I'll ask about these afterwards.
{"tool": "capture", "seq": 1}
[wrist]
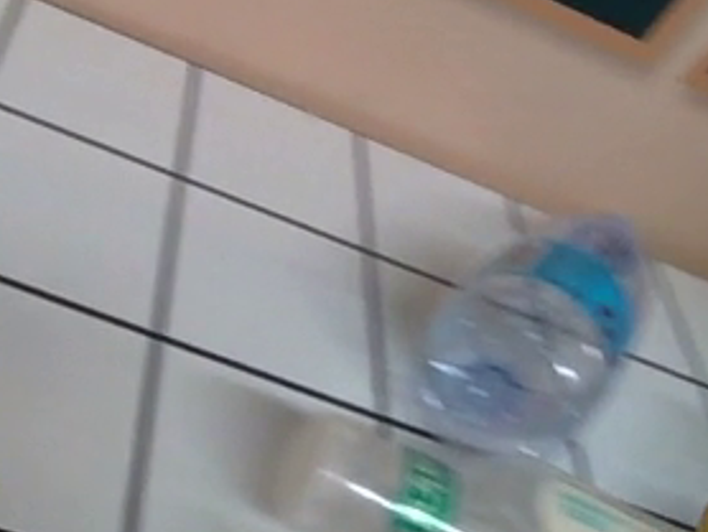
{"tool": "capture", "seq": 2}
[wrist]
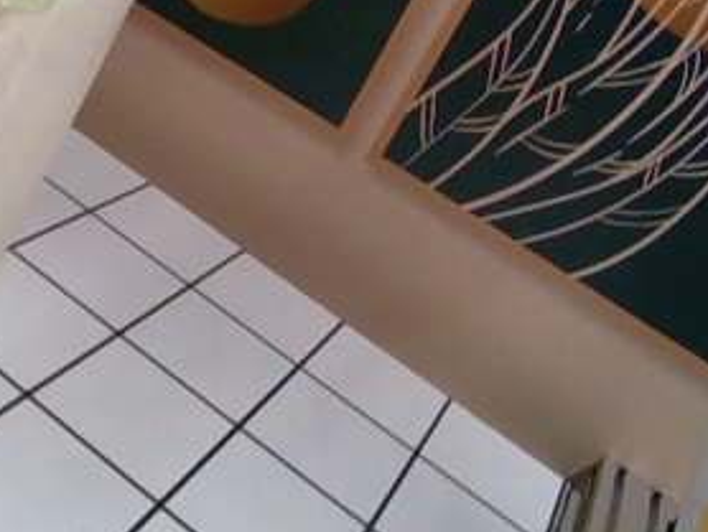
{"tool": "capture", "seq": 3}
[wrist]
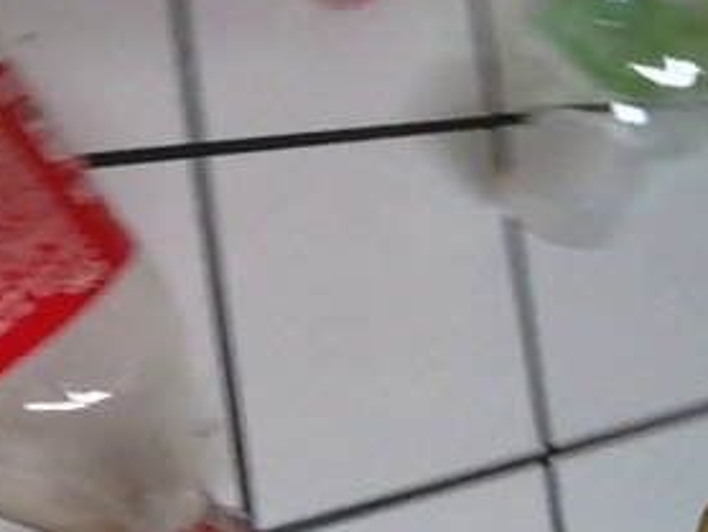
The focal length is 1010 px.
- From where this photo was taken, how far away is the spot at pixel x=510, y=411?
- 12.2 in
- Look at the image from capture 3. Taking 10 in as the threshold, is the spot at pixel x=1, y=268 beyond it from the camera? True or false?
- false
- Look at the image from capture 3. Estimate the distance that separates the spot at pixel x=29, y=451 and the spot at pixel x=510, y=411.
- 6.4 in
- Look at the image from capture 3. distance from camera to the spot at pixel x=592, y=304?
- 12.9 in
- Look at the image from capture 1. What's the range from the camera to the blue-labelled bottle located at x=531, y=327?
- 15.5 in
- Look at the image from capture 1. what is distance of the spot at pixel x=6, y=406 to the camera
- 13.0 in
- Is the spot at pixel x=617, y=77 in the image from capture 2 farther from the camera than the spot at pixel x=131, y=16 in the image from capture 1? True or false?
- true
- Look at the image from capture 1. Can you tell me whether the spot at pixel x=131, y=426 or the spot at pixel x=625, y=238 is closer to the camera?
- the spot at pixel x=131, y=426
